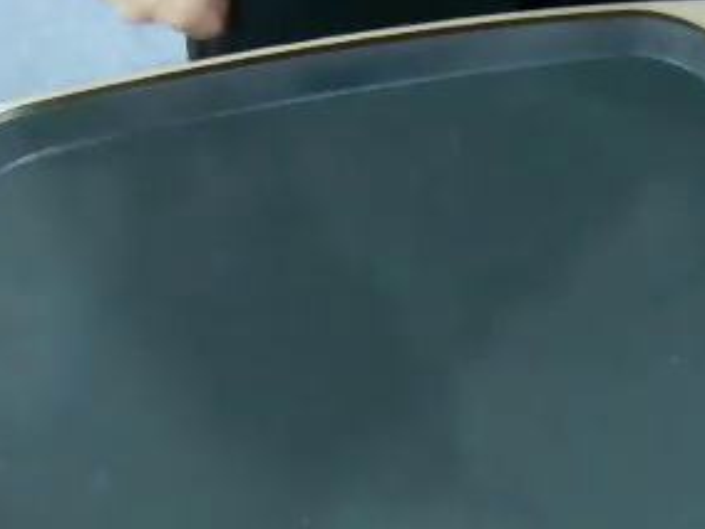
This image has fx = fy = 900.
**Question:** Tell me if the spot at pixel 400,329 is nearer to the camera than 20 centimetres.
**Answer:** no

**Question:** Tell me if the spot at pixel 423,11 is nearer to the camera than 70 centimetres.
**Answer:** yes

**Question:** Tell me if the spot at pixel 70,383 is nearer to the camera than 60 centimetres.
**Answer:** yes

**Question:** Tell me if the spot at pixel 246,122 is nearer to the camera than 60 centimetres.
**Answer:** yes

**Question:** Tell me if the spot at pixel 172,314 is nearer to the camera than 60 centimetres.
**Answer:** yes

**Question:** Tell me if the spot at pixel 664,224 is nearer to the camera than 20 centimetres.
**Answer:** no

